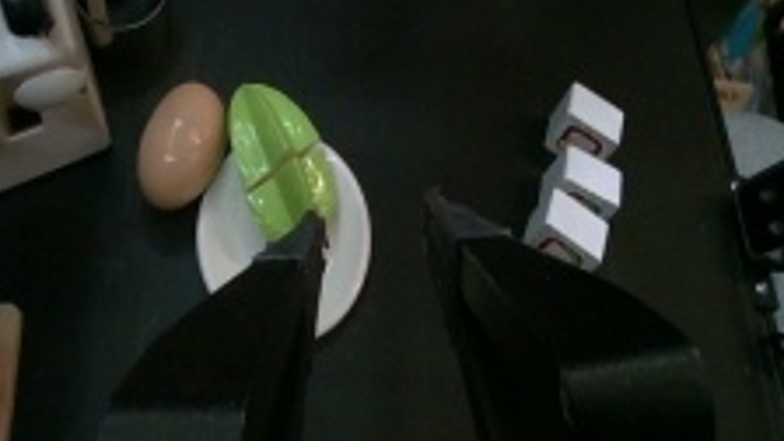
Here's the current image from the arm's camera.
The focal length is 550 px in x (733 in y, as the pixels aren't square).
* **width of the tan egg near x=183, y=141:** 4.5 centimetres.
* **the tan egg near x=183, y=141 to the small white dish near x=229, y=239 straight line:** 4.9 centimetres.
